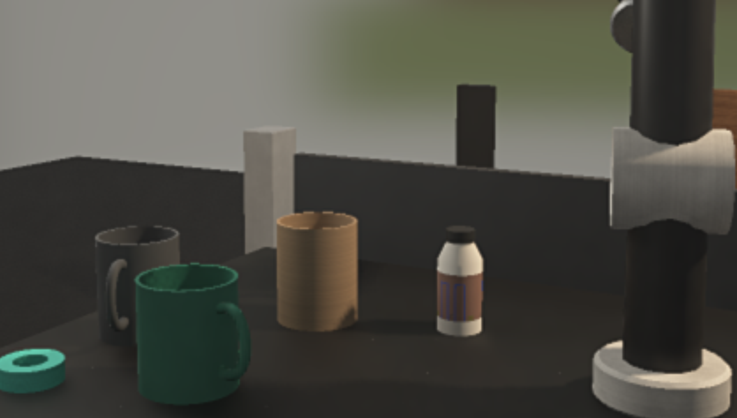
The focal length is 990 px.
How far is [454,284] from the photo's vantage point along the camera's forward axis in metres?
1.032

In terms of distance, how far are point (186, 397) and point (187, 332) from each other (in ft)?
0.189

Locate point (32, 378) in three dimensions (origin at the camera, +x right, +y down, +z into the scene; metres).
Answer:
(-0.296, 0.149, 0.886)

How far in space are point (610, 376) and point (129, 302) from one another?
0.467 m

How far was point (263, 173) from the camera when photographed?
2.812 metres

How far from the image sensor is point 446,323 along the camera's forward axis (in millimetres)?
1044

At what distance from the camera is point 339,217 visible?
110.6cm

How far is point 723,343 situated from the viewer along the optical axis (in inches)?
40.31

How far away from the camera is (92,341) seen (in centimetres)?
102.0

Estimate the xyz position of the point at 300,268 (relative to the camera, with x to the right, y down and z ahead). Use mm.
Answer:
(-71, 62, 1043)

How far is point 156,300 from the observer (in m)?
0.850

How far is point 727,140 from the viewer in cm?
80.8

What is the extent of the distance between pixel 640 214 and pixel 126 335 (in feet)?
1.691

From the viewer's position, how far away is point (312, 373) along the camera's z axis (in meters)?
0.937

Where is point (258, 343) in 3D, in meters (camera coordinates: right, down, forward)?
(-0.112, 0.135, 1.017)
